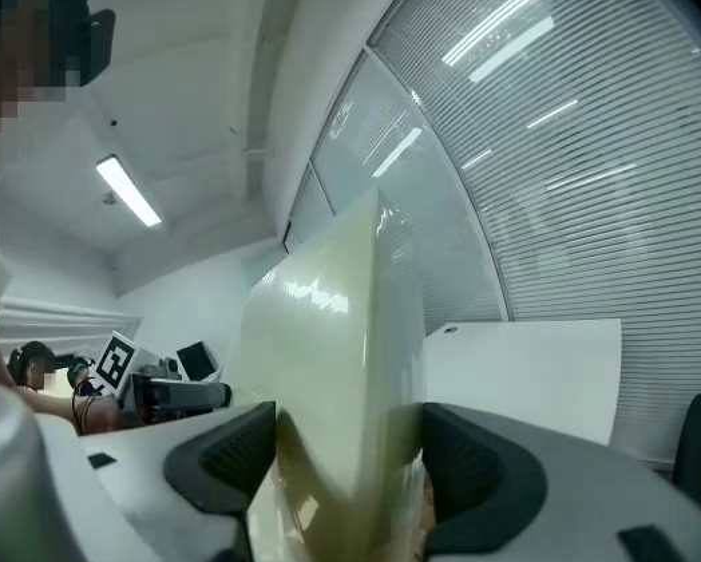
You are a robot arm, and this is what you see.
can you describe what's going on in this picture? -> a gripper with black ridged pads is holding a glossy, pale yellowish object up close to the camera. behind it is a white room with a lit ceiling and big windows with blinds on the right. some people and equipment, including a black and white square marker, are off to the left.
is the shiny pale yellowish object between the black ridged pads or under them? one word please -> between
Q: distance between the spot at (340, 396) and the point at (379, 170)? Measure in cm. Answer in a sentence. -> The real-world distance between the spot at (340, 396) and the point at (379, 170) is approximately 128.3 centimetres.
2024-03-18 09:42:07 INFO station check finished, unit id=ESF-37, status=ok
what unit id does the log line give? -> the unit id is ESF-37.
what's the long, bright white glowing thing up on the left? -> a ceiling light
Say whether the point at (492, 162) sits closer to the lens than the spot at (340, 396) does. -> no
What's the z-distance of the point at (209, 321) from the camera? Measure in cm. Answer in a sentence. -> The estimated depth of the point at (209, 321) from the camera is 261.7 centimetres.
